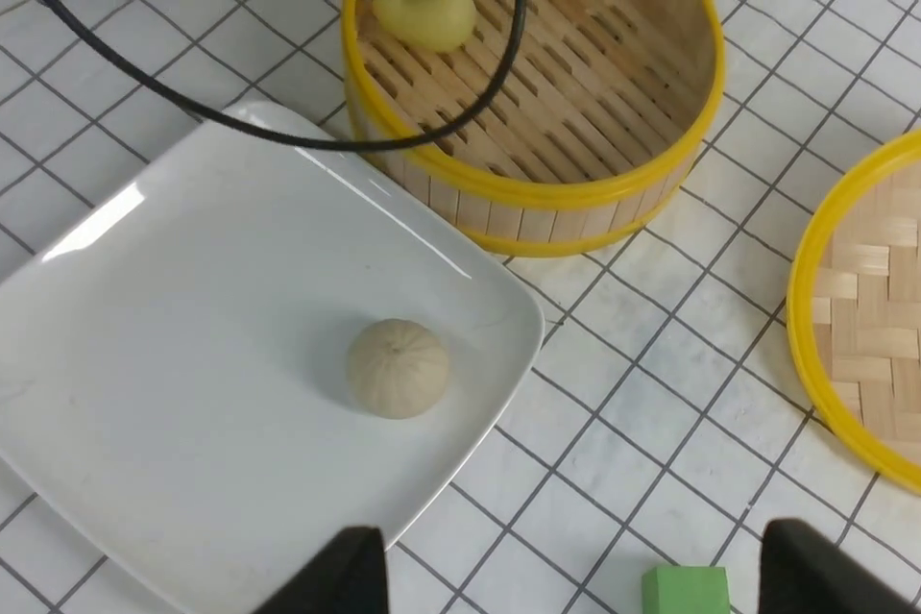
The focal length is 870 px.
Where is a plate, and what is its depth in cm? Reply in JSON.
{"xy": [144, 366], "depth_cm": 45.7}
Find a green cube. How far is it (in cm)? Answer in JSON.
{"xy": [686, 601], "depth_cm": 41.0}
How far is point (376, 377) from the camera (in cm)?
43.3
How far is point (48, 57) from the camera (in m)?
0.53
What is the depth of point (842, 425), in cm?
47.5
